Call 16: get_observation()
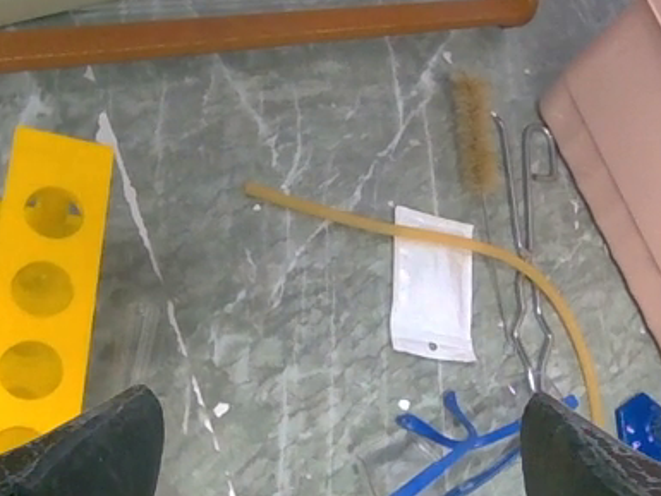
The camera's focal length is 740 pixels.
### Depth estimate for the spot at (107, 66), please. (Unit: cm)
Approximately 43.6cm

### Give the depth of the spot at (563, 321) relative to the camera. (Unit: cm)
Approximately 51.1cm

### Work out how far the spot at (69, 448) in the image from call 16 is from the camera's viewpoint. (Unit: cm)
Approximately 10.6cm

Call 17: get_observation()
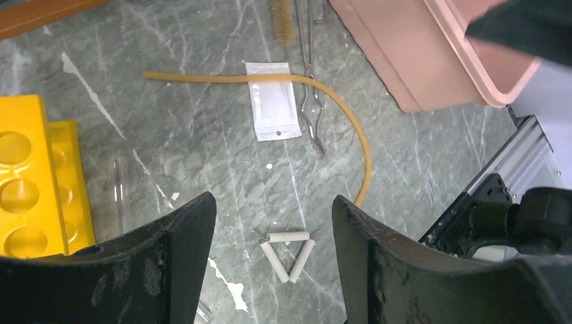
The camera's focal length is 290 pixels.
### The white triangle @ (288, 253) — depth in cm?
Approximately 35.4cm

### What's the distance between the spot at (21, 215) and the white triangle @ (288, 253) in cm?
Approximately 25.3cm

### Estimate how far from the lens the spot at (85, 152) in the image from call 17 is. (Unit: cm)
Approximately 28.1cm

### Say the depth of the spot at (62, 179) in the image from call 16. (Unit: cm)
Approximately 30.5cm

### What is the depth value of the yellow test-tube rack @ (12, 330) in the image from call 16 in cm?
Approximately 27.5cm

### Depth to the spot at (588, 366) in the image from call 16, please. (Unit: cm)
Approximately 50.5cm

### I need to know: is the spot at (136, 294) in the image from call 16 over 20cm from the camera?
Yes

